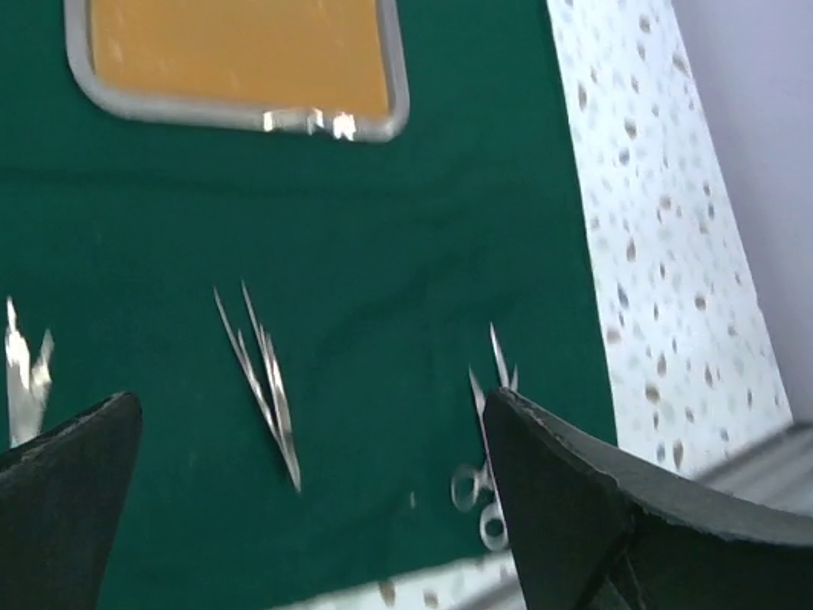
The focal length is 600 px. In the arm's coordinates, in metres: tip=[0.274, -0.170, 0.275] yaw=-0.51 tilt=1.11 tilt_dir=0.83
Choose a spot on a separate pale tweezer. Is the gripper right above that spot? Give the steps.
Separate pale tweezer: at (277, 416)
Spot straight below the gripper: (159, 419)
Offset right in the image ≈ 0.077 m
Offset up in the image ≈ 0.003 m
Image right, in the arm's axes = (cos(yaw), sin(yaw)) = (cos(-0.51), sin(-0.51)) = (0.873, -0.488)
Image up, in the arm's axes = (-sin(yaw), cos(yaw)) = (0.488, 0.873)
Move = offset right × image right + offset up × image up = 0.077 × (0.873, -0.488) + 0.003 × (0.488, 0.873) = (0.069, -0.035) m
Target = tip + move = (0.274, -0.170) + (0.069, -0.035) = (0.343, -0.205) m
Length of the move = √(0.069² + (-0.035)²) = 0.077 m
Lined up (within 0.02 m)? 0.077 ≥ 0.02, so no
